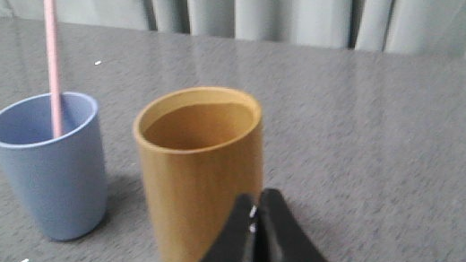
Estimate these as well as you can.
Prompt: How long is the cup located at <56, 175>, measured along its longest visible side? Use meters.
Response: 0.118 metres

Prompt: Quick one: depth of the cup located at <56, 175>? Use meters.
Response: 0.322 metres

